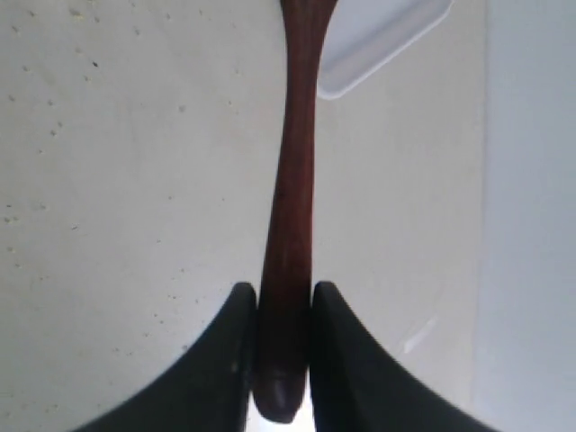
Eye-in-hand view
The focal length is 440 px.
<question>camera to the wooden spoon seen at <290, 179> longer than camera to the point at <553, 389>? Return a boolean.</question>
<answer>false</answer>
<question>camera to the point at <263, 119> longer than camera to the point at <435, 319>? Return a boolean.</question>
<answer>false</answer>
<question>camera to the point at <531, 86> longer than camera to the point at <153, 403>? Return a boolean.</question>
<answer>true</answer>
